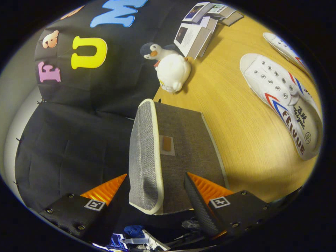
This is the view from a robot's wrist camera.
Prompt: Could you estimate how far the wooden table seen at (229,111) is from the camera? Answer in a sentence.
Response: In camera coordinates, the wooden table seen at (229,111) has a depth of 254 millimetres.

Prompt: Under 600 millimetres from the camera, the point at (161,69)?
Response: yes

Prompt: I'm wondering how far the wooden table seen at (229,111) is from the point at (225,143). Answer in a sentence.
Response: A string stretched from the point at (225,143) to the wooden table seen at (229,111) would measure 90 millimetres.

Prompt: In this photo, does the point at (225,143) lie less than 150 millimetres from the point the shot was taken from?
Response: no

